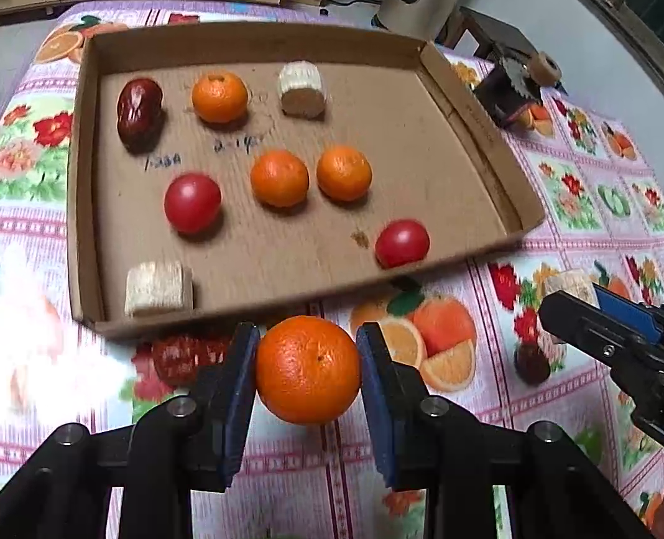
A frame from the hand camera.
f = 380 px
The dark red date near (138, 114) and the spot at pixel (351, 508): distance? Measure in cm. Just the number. 24.9
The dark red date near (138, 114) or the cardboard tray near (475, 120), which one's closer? dark red date
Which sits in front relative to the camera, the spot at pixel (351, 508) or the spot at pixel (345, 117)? spot at pixel (351, 508)
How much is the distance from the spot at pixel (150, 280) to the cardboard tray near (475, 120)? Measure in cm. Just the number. 27.8
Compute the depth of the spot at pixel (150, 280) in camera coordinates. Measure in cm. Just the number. 15.5
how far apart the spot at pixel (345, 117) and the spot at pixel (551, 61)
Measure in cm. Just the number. 22.7
